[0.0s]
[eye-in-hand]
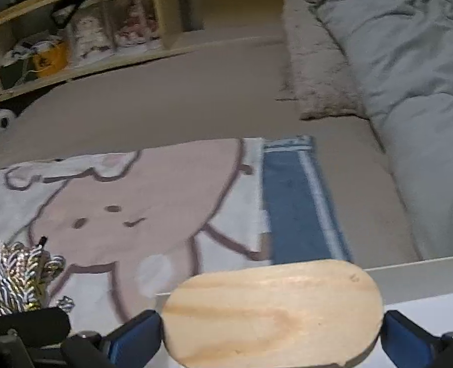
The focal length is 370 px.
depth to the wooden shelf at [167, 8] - 1034 mm
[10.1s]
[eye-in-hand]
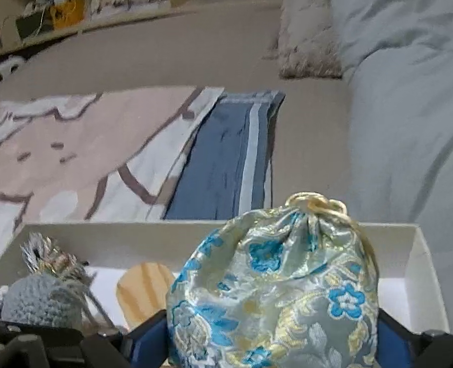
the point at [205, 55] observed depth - 727 mm
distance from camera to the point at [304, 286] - 116 mm
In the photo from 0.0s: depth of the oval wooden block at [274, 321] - 114 mm
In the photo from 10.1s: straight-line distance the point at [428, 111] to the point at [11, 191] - 466 mm
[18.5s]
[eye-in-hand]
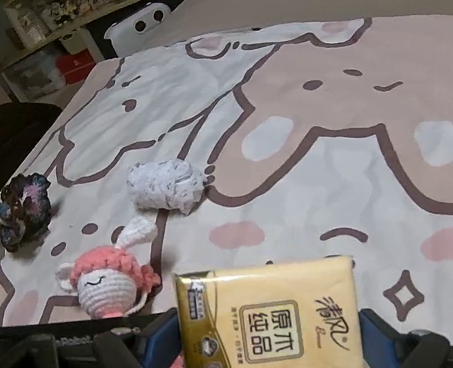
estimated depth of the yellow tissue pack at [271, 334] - 116 mm
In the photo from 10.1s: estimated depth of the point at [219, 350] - 106 mm
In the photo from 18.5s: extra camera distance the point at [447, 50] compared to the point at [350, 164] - 54 mm
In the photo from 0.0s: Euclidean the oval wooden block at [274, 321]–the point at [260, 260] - 268 mm
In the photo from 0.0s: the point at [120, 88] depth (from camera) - 924 mm
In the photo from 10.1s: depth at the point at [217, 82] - 623 mm
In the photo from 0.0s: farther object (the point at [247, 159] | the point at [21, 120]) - the point at [21, 120]
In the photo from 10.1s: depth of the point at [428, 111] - 277 mm
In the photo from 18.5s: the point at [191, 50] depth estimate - 583 mm
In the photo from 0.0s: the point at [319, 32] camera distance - 699 mm
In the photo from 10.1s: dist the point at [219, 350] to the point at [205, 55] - 695 mm
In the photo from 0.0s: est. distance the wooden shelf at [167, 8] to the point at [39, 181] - 689 mm
